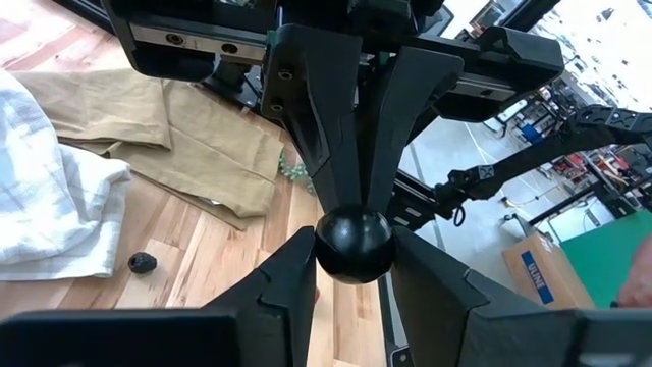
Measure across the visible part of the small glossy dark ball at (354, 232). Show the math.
Physical size ~ 2.4 cm
Opposite edges: (354, 204), (354, 283)
Size in the image = 283 - 204 = 79 px
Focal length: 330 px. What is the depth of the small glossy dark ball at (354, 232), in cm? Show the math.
Distance = focal length * physical size / size in the image = 330 * 2.4 / 79 = 10.0 cm
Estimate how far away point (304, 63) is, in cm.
11.5
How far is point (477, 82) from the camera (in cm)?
14.4
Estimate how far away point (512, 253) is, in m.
3.465
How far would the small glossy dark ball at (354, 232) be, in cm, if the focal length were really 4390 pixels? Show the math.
Distance = focal length * physical size / size in the image = 4390 * 2.4 / 79 = 133.4 cm
